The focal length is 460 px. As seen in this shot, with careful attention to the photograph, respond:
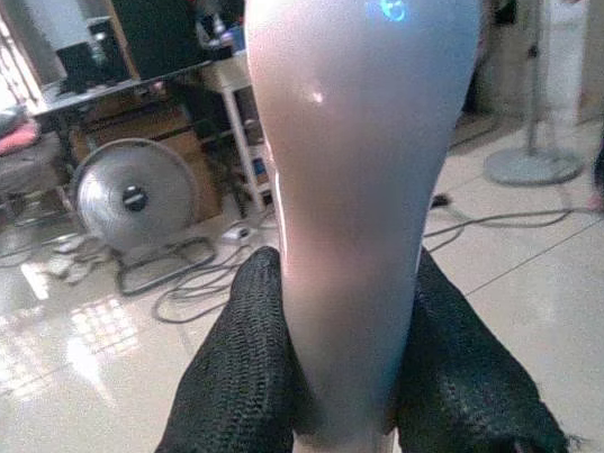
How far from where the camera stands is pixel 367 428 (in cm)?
7.6

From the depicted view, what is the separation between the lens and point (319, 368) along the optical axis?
0.067 m

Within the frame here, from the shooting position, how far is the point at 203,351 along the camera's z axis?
0.068 m

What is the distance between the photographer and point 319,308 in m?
0.063

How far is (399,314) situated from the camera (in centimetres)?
6.4

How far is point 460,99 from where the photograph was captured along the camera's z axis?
0.225 ft

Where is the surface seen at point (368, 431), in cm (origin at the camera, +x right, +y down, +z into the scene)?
(1.1, 3.5, 7.6)

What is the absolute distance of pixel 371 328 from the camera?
63mm

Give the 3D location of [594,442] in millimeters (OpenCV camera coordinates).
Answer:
(539, 398, 833)

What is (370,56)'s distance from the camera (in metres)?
0.064

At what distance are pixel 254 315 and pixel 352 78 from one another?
3.7 cm

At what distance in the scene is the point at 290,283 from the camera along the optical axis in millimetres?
65

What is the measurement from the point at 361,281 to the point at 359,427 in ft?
0.100

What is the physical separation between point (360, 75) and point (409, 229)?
23mm

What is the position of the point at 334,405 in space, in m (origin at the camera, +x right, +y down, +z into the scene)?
(0.005, 0.028, 0.071)
